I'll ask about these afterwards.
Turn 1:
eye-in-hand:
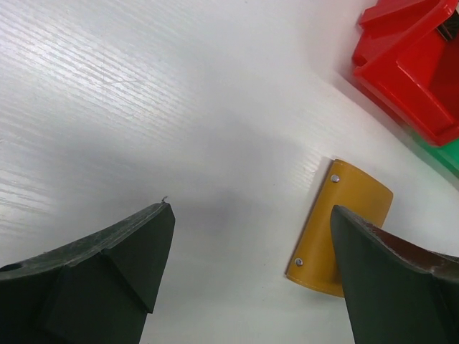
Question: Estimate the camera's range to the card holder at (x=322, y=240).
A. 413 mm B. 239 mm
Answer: B

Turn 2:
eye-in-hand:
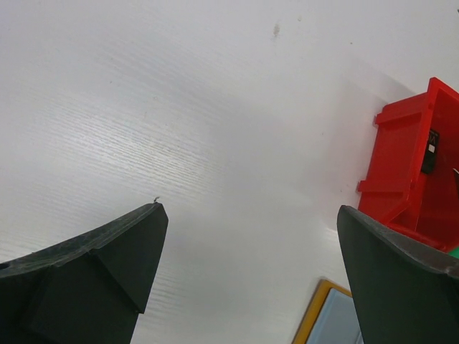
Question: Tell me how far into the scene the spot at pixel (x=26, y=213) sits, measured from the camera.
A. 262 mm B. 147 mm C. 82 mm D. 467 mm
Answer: A

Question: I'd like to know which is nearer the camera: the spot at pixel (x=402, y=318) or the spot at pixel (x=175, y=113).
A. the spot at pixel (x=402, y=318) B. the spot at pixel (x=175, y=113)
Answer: A

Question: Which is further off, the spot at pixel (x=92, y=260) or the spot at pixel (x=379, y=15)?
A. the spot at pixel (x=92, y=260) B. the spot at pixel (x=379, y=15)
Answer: B

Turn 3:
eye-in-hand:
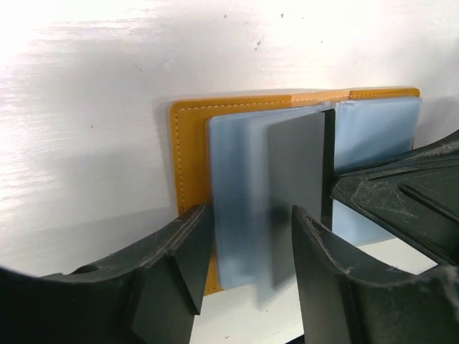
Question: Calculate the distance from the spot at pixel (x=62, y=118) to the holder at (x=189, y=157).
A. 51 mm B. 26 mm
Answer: A

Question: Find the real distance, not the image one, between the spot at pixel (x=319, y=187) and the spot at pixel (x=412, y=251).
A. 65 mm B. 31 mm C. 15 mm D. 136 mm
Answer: D

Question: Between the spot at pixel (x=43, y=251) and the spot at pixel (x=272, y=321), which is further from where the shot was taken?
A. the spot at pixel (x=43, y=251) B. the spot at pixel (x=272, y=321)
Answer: B

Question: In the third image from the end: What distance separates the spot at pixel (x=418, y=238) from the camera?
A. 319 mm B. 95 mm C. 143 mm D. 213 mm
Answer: A

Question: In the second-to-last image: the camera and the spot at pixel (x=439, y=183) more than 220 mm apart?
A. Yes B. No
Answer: A

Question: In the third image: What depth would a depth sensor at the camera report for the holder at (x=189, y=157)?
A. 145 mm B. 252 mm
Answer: A

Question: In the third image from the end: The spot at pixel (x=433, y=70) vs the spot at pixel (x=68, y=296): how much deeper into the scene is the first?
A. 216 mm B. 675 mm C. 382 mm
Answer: A

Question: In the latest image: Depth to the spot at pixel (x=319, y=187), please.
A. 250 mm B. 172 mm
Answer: B

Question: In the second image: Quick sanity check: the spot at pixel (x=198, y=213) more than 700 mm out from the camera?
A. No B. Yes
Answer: A

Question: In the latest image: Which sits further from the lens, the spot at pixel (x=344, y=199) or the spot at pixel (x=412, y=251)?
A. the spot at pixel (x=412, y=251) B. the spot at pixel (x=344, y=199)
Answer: A

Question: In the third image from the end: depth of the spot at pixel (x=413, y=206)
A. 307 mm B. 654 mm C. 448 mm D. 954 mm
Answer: A

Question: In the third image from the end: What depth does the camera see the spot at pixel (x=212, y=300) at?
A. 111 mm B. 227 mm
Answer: B

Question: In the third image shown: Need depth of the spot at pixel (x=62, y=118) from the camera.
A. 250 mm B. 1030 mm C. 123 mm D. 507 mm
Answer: C

